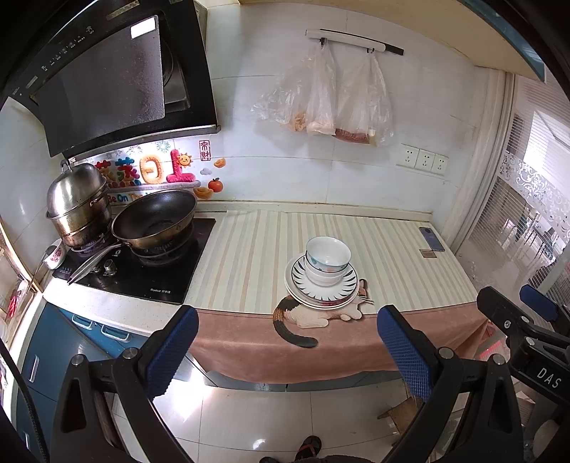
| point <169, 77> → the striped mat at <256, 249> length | 62 cm. |
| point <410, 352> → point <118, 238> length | 65 cm. |
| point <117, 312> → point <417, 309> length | 86 cm. |
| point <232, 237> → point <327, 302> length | 40 cm. |
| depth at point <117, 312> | 46 cm. |
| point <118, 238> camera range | 47 cm. |
